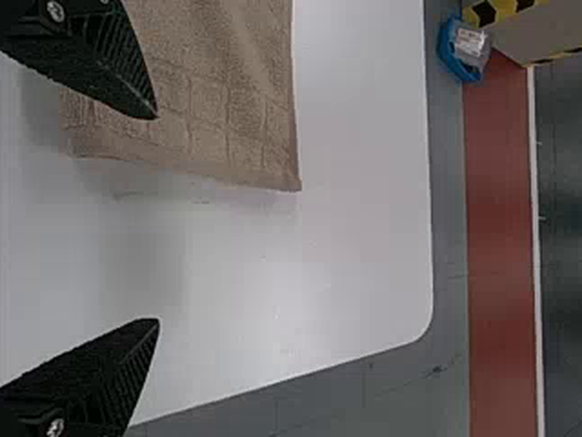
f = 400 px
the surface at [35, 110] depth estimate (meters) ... 0.2
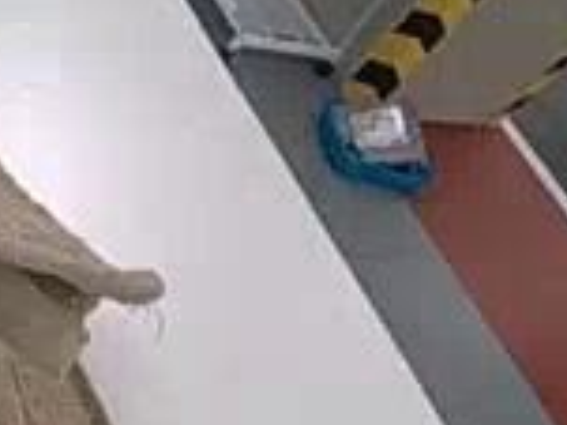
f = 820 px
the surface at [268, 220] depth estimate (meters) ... 0.4
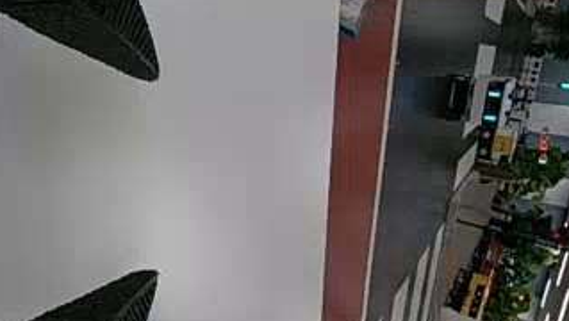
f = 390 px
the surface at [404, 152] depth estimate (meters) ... 3.4
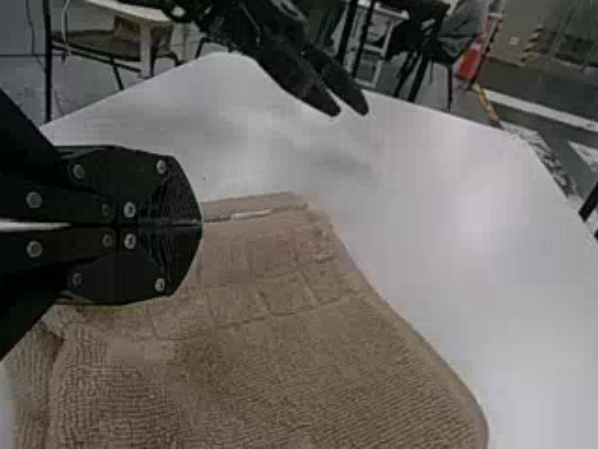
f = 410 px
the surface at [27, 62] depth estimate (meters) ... 2.3
